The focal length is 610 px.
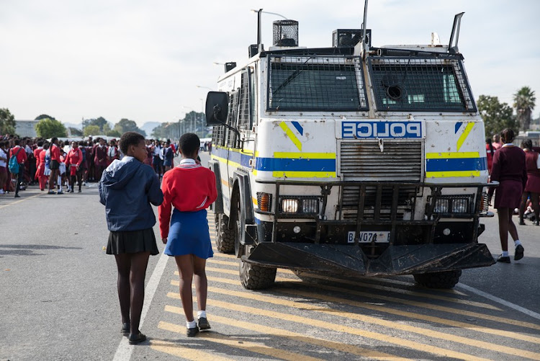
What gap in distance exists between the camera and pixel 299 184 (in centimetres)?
657

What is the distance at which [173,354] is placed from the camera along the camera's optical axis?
207 inches

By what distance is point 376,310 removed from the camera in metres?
6.71

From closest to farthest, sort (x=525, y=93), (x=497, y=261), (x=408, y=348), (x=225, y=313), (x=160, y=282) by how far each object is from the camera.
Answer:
(x=408, y=348) → (x=225, y=313) → (x=160, y=282) → (x=497, y=261) → (x=525, y=93)

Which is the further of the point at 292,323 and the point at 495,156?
the point at 495,156

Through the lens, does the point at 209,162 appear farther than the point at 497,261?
Yes

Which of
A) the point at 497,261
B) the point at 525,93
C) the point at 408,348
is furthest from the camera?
the point at 525,93

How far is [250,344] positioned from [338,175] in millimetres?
2137

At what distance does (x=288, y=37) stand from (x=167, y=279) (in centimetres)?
364

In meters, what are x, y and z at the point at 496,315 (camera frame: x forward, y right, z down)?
(6.55, 2.43, 1.44)

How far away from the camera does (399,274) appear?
651 cm

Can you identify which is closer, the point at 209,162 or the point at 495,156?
the point at 495,156

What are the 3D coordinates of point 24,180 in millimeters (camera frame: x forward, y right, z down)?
(25250, -10120, 0)

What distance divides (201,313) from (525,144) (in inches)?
385

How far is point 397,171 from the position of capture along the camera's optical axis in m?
6.81

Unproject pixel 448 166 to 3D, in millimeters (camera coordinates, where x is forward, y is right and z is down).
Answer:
(6820, 1987, -153)

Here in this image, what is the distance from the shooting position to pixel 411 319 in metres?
6.36

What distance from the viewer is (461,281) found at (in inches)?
325

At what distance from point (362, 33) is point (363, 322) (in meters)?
3.64

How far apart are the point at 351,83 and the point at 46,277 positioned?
15.9ft

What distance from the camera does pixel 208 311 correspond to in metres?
6.61

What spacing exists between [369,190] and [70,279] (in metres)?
4.18

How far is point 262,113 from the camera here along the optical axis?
693 centimetres
